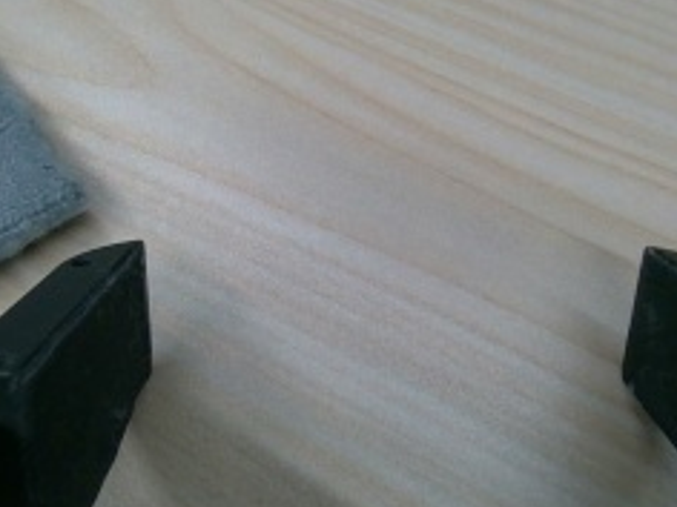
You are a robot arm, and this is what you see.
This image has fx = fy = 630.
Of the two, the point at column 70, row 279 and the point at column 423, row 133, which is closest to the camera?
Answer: the point at column 70, row 279
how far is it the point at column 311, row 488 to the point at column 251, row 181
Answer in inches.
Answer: about 2.2 inches
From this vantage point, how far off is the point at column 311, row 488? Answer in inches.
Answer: about 3.7 inches
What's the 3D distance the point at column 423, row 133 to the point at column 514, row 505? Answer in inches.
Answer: about 2.8 inches
